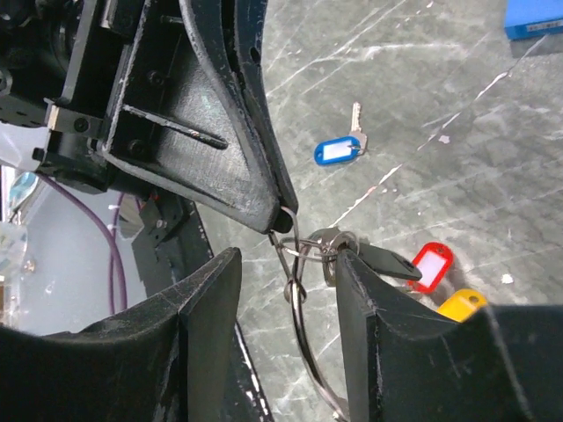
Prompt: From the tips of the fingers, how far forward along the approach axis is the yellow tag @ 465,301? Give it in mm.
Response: 30 millimeters

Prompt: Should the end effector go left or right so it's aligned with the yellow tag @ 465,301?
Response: right

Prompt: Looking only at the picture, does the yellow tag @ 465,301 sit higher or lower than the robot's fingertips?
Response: lower

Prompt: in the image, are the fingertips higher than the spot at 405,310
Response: yes

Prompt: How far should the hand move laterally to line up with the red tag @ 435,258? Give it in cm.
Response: right by 9.4 centimeters

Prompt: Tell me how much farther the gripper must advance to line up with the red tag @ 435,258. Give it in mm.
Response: 58 millimeters

